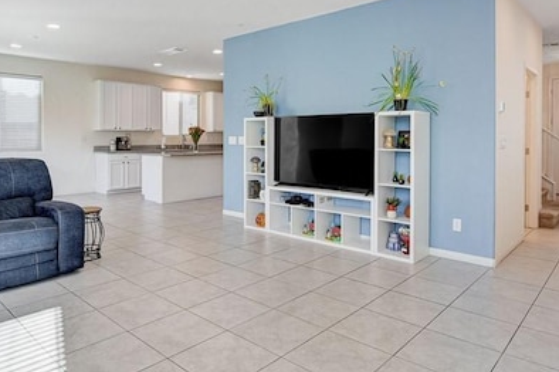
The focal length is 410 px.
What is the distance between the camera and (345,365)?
7.96ft

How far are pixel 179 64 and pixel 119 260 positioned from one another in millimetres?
5626

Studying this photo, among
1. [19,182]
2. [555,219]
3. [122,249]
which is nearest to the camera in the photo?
[19,182]

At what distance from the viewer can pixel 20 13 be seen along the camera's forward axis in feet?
16.1

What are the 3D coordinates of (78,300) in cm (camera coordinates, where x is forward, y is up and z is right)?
(324, -89, -158)

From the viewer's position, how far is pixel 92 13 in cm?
497

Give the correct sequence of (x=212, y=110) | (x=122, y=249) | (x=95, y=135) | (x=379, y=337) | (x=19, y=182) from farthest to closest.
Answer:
(x=212, y=110)
(x=95, y=135)
(x=122, y=249)
(x=19, y=182)
(x=379, y=337)

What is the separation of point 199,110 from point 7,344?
8914mm

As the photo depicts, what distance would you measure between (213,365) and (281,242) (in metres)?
2.73

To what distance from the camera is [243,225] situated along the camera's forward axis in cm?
594

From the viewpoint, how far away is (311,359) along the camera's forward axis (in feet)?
8.12

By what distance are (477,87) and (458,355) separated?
2629 millimetres

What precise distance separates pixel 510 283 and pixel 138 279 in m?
3.26

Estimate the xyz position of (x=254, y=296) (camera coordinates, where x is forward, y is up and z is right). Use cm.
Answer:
(338, -87, -21)

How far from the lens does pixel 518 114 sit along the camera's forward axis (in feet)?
15.7

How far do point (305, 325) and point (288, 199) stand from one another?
8.65ft

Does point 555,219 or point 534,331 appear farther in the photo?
point 555,219

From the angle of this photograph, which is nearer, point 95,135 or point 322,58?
point 322,58

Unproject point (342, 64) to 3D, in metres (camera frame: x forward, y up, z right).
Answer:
(5.04, 1.50, 0.76)

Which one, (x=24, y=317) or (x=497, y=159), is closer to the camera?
(x=24, y=317)

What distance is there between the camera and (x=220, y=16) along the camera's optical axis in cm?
519

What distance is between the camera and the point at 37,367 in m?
2.32

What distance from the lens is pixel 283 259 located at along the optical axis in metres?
4.39
